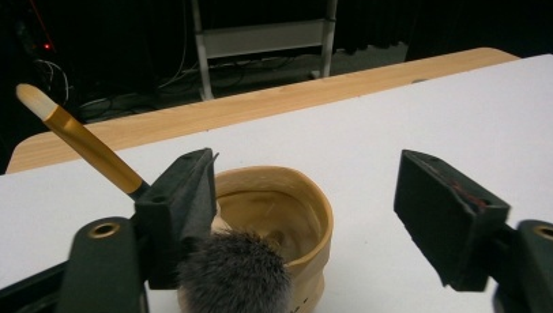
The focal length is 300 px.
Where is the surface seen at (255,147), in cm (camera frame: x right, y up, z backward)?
(-2.2, 0.9, -30.4)

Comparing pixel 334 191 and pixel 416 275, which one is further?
pixel 334 191

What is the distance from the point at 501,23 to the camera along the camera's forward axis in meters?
1.182

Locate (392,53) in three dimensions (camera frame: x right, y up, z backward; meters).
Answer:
(0.925, 0.817, -2.335)

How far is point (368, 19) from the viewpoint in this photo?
6.846ft

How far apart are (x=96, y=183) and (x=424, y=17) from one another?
4.833ft

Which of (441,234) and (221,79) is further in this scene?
(221,79)

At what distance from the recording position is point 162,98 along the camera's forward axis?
1.728 m

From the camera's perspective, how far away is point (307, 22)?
1.641 metres

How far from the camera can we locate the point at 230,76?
76.42 inches

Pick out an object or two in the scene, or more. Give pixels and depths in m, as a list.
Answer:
- tan cup [289, 212]: 0.179 m

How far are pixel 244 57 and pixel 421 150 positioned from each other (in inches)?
73.55

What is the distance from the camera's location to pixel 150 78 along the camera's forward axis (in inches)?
55.83

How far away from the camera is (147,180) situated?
26.5 centimetres

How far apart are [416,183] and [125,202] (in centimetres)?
23.2

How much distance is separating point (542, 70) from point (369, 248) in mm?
462

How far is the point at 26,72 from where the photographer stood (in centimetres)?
114.2

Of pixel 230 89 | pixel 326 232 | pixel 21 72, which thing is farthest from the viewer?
pixel 230 89
